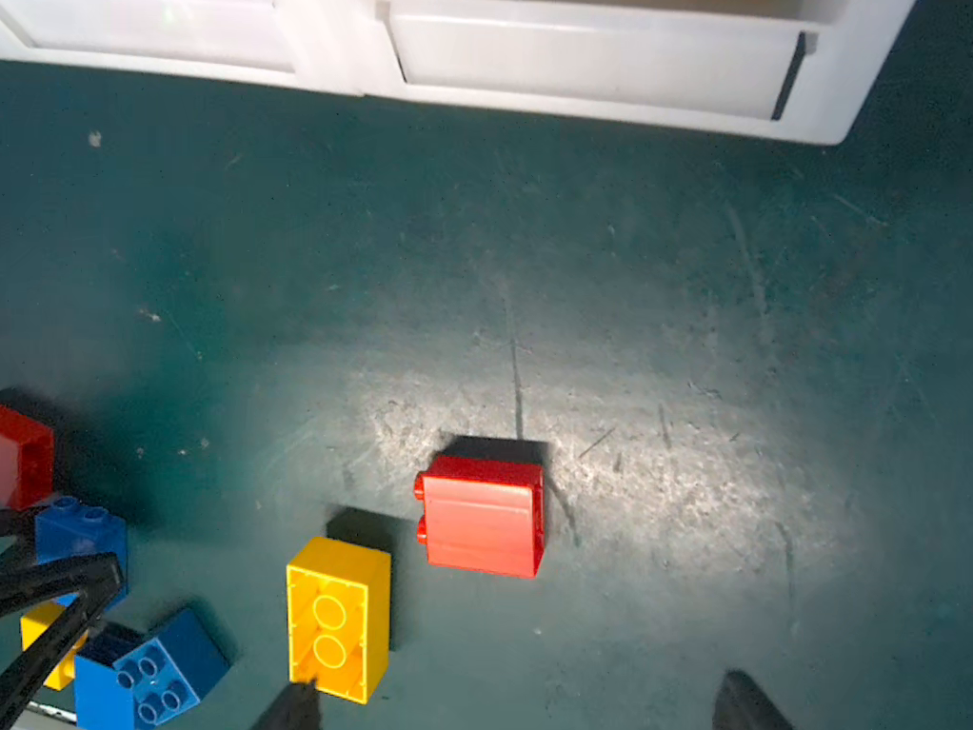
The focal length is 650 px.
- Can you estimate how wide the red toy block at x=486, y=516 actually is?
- Just about 1.6 inches.
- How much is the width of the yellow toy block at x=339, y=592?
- Somewhere near 1.4 inches.
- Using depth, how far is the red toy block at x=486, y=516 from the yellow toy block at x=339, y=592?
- ~2.4 inches
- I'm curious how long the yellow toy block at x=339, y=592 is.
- I make the yellow toy block at x=339, y=592 about 2.1 inches.
